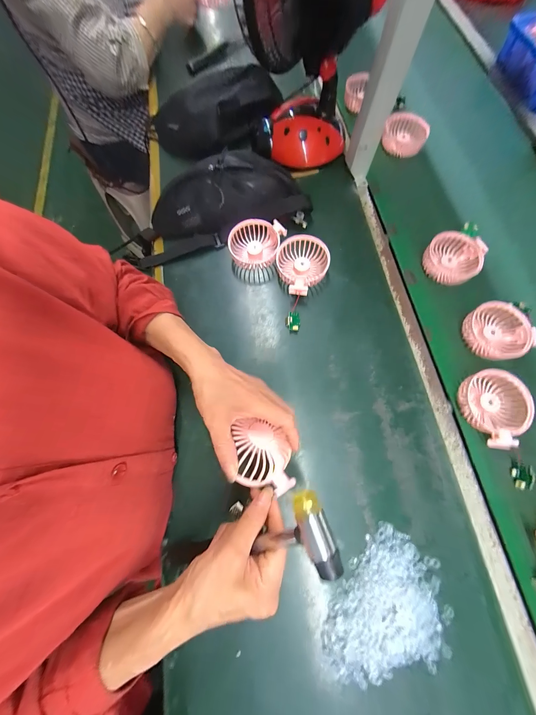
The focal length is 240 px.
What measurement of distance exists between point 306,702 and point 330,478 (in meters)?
0.230

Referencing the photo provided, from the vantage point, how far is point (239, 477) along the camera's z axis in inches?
10.30

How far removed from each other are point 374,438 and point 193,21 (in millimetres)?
1042

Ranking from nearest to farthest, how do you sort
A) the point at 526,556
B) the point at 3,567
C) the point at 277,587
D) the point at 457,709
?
the point at 3,567
the point at 277,587
the point at 457,709
the point at 526,556

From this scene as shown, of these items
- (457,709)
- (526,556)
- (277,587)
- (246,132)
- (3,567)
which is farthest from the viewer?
(246,132)

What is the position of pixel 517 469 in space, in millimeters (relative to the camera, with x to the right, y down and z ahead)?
(351, 157, 336)

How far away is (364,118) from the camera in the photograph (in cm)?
40.0

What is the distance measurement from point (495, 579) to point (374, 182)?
0.701 metres

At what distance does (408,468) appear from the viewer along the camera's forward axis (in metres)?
0.337

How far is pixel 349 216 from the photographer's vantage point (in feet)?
1.477

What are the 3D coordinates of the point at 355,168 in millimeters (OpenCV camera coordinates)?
(181, -390, 493)

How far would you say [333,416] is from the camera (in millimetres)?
366

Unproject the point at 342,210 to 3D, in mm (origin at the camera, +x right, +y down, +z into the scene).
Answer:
(143, -281, 458)

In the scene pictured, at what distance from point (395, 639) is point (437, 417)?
0.270 m

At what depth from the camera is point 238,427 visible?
27.9cm

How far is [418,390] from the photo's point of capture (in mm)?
365

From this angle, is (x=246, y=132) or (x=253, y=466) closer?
(x=253, y=466)

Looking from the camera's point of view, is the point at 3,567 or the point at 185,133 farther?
the point at 185,133

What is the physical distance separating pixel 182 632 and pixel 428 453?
0.343m

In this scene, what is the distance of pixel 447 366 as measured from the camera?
1.541 feet

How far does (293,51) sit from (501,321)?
0.552 m

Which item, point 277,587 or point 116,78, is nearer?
point 277,587

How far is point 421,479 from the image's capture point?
33.0 centimetres
